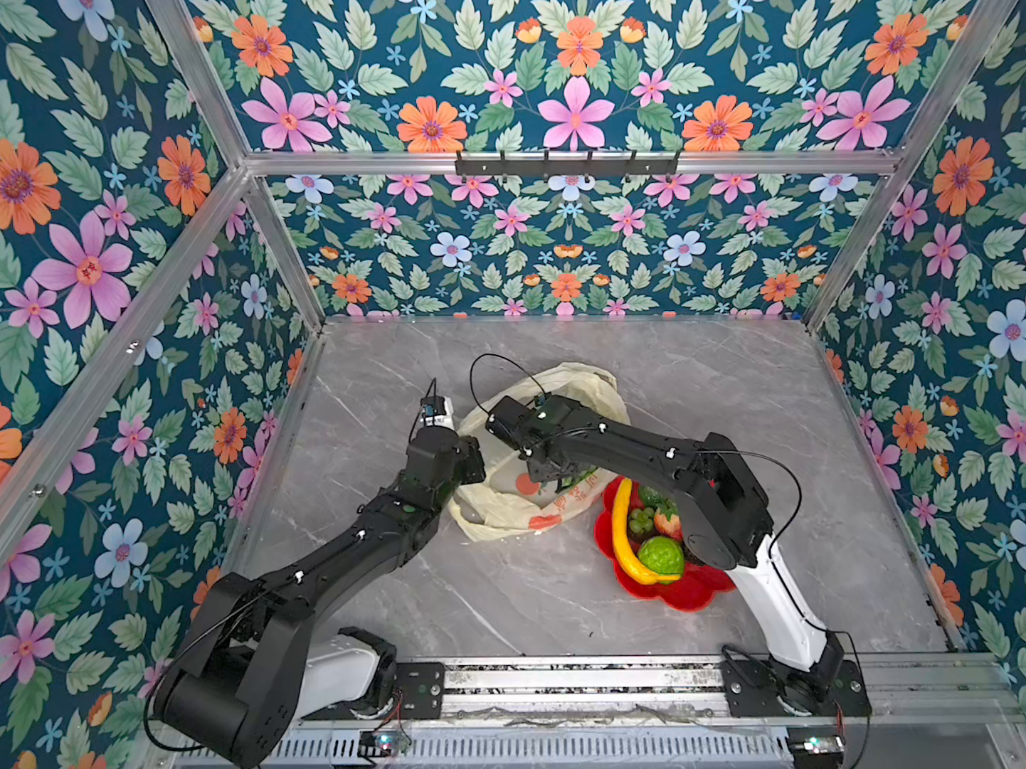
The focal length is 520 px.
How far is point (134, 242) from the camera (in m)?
0.731
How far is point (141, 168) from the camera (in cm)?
74.1
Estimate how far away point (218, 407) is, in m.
0.925
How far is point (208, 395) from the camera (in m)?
0.897
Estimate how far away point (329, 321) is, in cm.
125.7
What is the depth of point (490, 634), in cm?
81.3
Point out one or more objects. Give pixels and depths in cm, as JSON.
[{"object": "red flower-shaped plastic bowl", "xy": [699, 585], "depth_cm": 82.7}, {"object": "yellow fake banana", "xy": [632, 562], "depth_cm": 81.8}, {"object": "cream plastic fruit-print bag", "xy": [510, 502], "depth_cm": 87.7}, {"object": "black hook rail", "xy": [467, 168], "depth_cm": 94.4}, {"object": "aluminium base rail", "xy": [623, 686], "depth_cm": 76.8}]
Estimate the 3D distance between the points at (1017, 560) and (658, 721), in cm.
57.0
